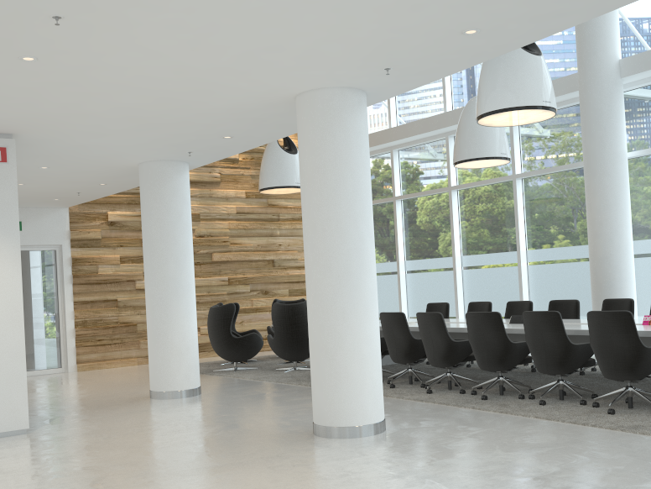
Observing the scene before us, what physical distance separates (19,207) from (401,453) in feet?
33.6

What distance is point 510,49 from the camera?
5.83 metres

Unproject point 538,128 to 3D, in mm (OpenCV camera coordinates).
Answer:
(3839, -2093, 13497)

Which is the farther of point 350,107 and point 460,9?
point 350,107

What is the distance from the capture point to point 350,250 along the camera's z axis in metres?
6.58

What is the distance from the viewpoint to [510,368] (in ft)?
26.4

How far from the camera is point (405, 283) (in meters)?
16.1

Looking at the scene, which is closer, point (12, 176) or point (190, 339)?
point (12, 176)

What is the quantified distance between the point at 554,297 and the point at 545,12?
892cm

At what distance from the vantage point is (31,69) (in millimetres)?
5684

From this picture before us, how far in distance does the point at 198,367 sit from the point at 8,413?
2.81 meters

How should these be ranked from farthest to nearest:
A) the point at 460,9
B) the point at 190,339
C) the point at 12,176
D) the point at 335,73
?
the point at 190,339 > the point at 12,176 > the point at 335,73 > the point at 460,9

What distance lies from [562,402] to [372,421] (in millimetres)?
2255

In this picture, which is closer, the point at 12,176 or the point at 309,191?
the point at 309,191

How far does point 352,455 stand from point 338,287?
1487mm

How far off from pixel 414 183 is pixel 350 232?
9.59 meters

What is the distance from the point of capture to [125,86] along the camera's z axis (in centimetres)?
627

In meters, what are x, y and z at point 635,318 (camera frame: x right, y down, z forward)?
(4.76, 1.13, 11.36)

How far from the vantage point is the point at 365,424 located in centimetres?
651

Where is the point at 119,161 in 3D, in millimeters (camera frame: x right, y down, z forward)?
(-2665, -1066, 9693)

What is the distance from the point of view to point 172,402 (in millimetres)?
9232

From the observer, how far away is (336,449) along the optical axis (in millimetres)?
6079

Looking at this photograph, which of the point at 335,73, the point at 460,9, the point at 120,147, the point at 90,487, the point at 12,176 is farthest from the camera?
the point at 120,147
